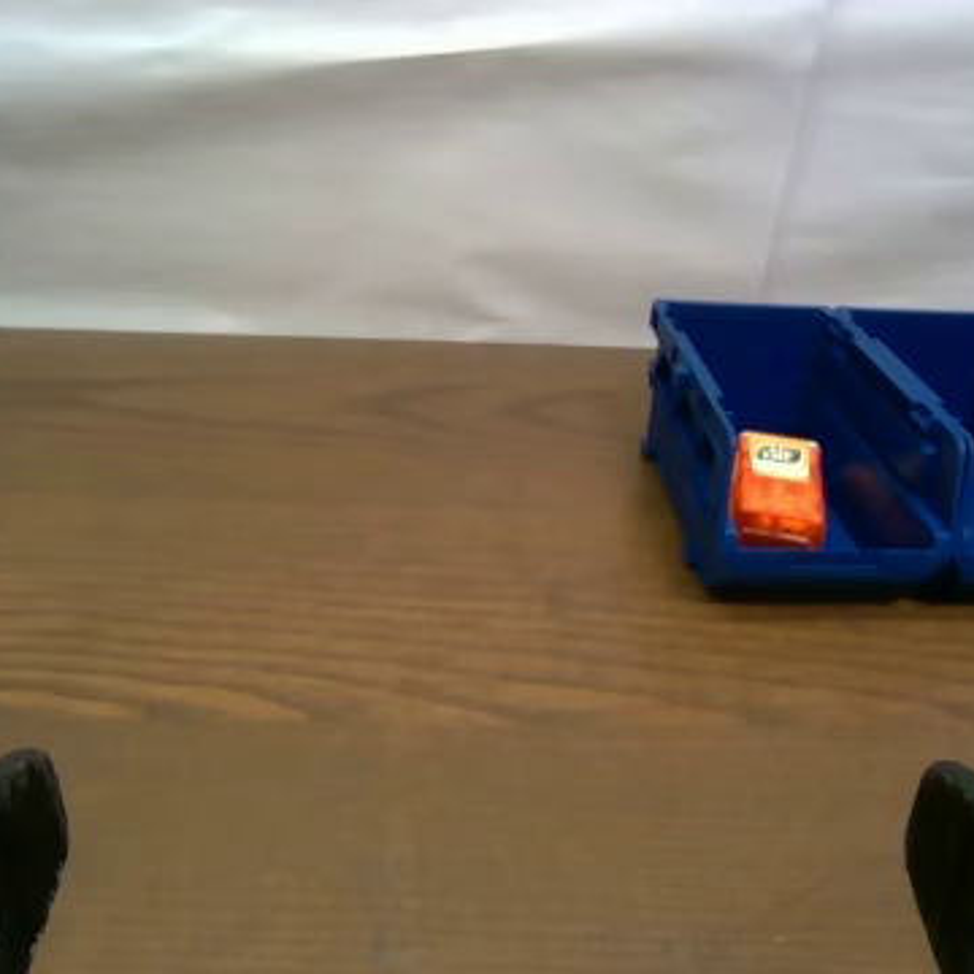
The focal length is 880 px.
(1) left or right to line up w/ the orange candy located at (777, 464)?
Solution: Right
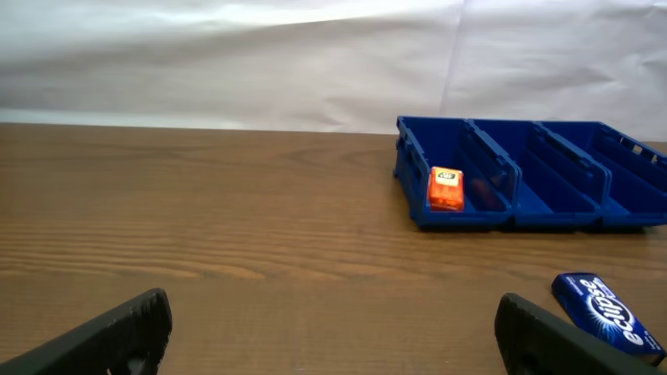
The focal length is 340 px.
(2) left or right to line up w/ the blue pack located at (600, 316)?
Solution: Right
